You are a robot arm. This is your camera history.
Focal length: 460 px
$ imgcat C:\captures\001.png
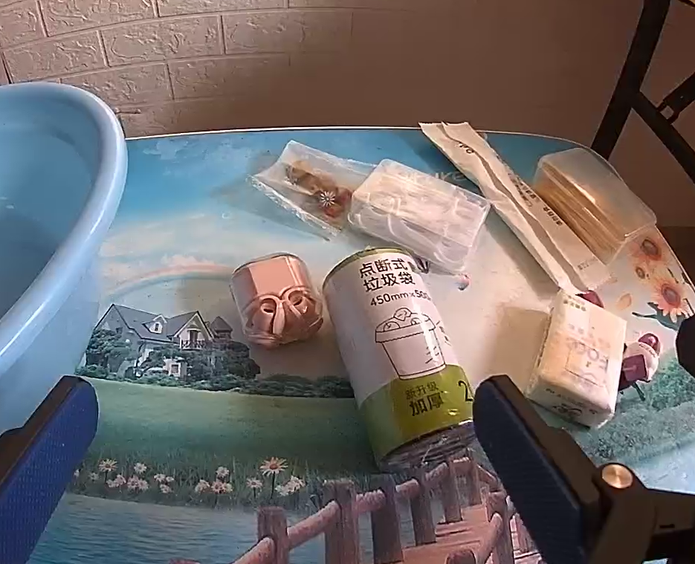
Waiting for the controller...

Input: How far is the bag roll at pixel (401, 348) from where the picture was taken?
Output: around 7.1in
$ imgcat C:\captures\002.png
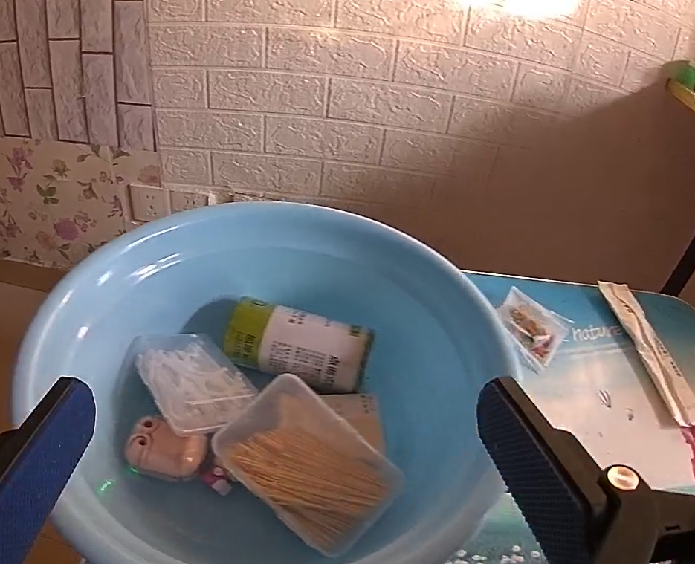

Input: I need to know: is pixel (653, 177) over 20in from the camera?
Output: yes
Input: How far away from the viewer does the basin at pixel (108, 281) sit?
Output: around 9.7in
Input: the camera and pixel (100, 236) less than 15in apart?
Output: no
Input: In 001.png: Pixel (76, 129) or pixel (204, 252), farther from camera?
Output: pixel (204, 252)
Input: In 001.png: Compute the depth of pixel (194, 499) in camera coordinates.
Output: around 6.8in
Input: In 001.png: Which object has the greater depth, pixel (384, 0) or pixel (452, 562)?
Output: pixel (384, 0)
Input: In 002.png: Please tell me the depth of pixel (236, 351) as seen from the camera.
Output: around 11.4in
